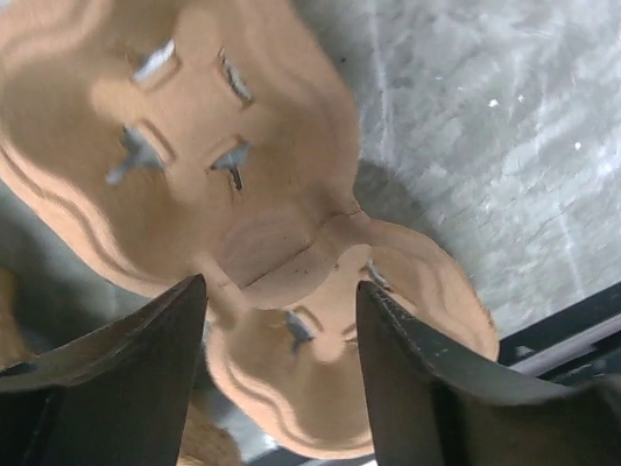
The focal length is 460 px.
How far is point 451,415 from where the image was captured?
0.057 meters

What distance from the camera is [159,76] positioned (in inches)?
6.70

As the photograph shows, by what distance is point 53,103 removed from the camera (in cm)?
15.0

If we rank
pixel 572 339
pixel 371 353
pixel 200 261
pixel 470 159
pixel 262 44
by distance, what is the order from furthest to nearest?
pixel 572 339
pixel 470 159
pixel 200 261
pixel 262 44
pixel 371 353

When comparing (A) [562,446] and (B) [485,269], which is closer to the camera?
(A) [562,446]

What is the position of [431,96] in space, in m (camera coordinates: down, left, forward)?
(-0.054, -0.048, 0.182)

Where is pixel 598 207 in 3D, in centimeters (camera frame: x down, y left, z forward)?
(-1.1, -13.2, 21.1)

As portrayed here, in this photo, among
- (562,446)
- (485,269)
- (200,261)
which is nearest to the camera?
(562,446)

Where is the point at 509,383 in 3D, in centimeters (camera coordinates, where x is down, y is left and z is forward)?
(2.2, -2.9, 6.7)

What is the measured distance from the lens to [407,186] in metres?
0.199

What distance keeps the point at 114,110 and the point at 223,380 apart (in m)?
0.114

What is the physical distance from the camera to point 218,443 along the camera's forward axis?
189mm

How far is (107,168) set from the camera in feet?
0.537

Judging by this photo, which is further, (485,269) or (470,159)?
(485,269)

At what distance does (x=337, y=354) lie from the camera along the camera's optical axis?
23.2 centimetres

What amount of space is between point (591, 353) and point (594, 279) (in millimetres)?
52

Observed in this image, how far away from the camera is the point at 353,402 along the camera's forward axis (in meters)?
0.209

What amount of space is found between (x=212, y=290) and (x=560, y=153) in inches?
6.17

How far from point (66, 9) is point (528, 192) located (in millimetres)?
190

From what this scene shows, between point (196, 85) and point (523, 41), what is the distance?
5.00 inches

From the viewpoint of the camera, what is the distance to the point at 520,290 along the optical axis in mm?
228

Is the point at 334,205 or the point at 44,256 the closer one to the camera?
the point at 334,205

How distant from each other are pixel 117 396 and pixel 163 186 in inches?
4.77
